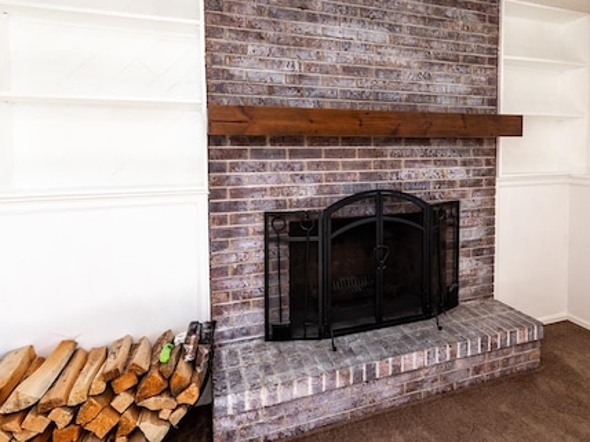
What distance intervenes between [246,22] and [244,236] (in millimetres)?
1154

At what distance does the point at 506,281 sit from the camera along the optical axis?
323cm

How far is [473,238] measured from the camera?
308 cm

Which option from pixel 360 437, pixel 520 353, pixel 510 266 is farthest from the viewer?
pixel 510 266

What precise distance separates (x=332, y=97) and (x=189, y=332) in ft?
5.00

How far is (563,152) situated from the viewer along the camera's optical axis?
342 cm

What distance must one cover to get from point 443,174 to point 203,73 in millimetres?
1620

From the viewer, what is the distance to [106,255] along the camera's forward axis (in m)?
2.38

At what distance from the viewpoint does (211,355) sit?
86.1 inches

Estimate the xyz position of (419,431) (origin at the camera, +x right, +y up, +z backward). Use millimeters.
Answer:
(621, -1044, -2191)

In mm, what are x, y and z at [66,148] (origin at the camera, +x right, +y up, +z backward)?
(-1132, 366, -2356)

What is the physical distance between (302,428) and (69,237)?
149cm

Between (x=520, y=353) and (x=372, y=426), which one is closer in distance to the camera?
(x=372, y=426)

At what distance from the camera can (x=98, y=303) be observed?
238 cm

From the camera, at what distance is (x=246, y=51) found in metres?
2.47

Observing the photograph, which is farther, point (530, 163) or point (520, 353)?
point (530, 163)

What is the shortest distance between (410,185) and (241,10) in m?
1.41

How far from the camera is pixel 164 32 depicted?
7.90ft

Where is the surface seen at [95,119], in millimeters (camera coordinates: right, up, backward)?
(-1004, 519, -2383)

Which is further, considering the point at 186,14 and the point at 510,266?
the point at 510,266

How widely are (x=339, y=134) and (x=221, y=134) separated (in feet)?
2.09

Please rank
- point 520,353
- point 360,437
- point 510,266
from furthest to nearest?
point 510,266
point 520,353
point 360,437

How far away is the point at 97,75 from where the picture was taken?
2364 mm
